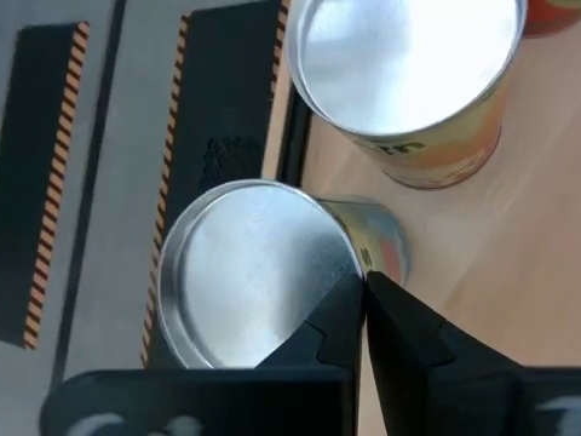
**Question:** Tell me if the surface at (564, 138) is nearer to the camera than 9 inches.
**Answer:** yes

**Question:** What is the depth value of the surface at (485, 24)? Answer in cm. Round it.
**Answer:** ~10 centimeters

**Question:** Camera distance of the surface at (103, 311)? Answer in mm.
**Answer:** ~1694 millimeters

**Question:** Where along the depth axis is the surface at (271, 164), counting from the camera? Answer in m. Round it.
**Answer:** ~0.39 meters

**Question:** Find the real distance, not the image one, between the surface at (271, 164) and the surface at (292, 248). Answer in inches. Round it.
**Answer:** ~11 inches

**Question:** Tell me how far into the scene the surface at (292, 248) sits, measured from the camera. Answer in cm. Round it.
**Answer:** ~12 centimeters

